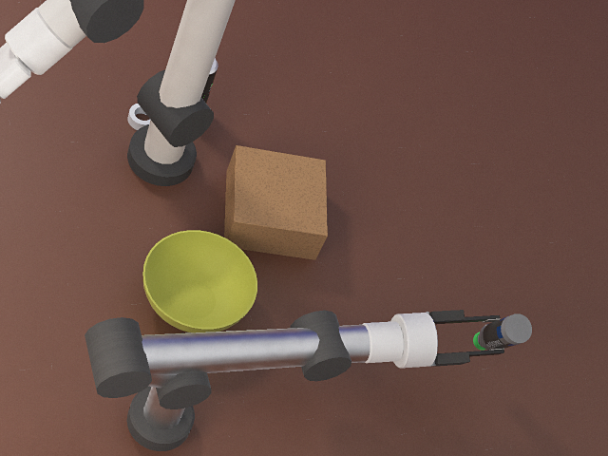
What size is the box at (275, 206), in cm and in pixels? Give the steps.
Physical span ≈ 17.9 cm
Edges: (269, 253), (284, 153)
Span in pixels = sqrt((284 - 269)^2 + (253 - 153)^2) = 101 px
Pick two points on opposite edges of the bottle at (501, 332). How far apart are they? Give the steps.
Physical span ≈ 4.3 cm
Edges: (498, 320), (506, 346)
Span in pixels = sqrt((506 - 498)^2 + (346 - 320)^2) = 27 px
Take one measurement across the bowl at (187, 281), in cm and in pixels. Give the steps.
Physical span ≈ 18.1 cm
Edges: (143, 281), (256, 281)
Span in pixels = 256 - 143 = 113 px
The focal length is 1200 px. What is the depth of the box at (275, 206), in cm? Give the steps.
Depth = focal length * physical span / span in pixels = 1200 * 17.9 / 101 = 212.7 cm
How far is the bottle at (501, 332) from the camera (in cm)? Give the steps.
Depth = focal length * physical span / span in pixels = 1200 * 4.3 / 27 = 191.1 cm
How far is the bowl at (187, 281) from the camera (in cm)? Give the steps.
Depth = focal length * physical span / span in pixels = 1200 * 18.1 / 113 = 192.2 cm
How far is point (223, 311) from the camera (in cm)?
194.9
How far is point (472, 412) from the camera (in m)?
1.978
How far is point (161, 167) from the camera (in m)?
2.047
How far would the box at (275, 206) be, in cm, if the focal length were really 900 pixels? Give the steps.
Depth = focal length * physical span / span in pixels = 900 * 17.9 / 101 = 159.5 cm
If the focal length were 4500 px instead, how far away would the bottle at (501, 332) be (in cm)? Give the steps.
Depth = focal length * physical span / span in pixels = 4500 * 4.3 / 27 = 716.7 cm
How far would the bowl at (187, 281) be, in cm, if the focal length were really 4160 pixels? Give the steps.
Depth = focal length * physical span / span in pixels = 4160 * 18.1 / 113 = 666.3 cm
